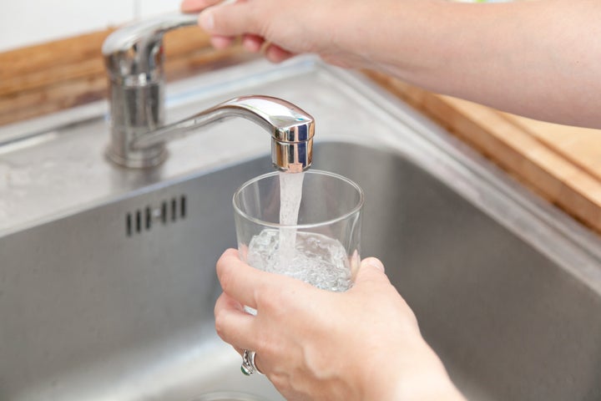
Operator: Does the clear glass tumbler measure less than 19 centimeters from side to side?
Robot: Yes
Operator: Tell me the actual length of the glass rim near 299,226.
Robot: 8.1 centimeters
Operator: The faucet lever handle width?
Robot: 4.8 centimeters
